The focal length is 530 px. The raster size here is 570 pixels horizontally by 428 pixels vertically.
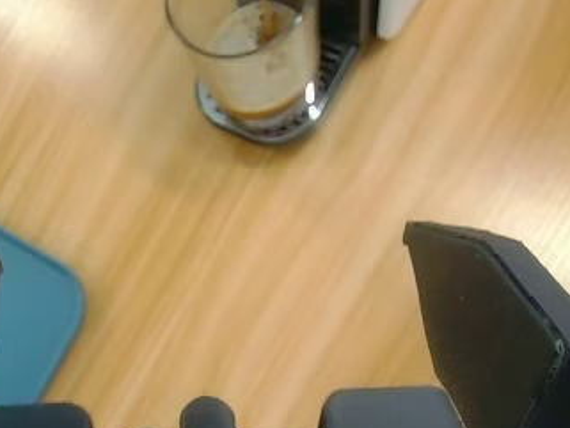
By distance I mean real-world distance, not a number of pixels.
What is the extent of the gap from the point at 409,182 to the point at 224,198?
0.369 ft

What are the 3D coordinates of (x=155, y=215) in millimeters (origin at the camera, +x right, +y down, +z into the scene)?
(-86, 1, 345)

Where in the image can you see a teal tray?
[4, 309]

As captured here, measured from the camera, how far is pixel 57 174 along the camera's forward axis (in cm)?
36.3

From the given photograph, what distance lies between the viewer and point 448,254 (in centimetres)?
11.3

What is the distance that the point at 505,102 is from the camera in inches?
13.29

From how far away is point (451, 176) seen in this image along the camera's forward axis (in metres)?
0.328

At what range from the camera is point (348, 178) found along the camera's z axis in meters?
0.336

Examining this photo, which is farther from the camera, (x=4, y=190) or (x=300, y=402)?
(x=4, y=190)

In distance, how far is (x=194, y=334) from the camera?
0.318m

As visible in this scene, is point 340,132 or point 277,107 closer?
point 277,107

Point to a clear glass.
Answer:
(242, 7)

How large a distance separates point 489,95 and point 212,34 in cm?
16.6

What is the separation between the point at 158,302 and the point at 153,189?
0.253ft

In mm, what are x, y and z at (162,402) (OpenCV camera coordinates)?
(-75, 116, 308)

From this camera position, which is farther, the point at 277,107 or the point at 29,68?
the point at 29,68

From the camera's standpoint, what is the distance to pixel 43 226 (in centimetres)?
35.3

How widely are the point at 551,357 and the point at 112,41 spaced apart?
0.376 meters

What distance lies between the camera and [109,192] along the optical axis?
1.161ft
